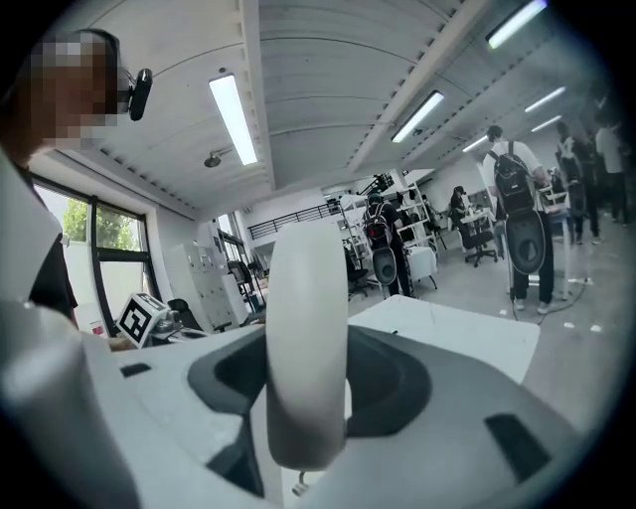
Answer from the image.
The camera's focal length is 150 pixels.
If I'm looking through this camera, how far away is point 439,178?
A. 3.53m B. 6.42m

A

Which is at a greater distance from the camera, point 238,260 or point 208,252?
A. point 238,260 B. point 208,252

A

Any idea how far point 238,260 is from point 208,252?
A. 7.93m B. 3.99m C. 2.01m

C

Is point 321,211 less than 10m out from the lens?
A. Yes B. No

A

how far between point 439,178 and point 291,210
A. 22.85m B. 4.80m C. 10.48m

B

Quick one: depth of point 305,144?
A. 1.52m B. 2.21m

B

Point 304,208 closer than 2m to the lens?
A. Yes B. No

B

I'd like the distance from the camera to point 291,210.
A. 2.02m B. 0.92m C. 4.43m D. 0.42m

C

